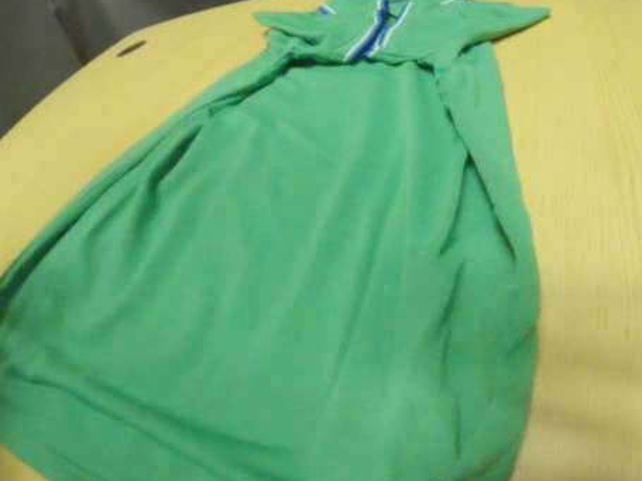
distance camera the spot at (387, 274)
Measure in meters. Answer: Depth: 0.186 meters.
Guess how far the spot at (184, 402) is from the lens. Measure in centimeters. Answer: It's about 17.0 centimeters away.
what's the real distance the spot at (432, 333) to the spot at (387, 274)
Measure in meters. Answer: Close to 0.037 meters.
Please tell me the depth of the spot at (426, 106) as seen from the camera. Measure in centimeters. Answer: Looks like 27.0 centimeters.
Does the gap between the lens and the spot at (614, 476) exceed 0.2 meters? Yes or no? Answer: no
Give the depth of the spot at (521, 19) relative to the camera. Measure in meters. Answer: I'd estimate 0.352 meters.
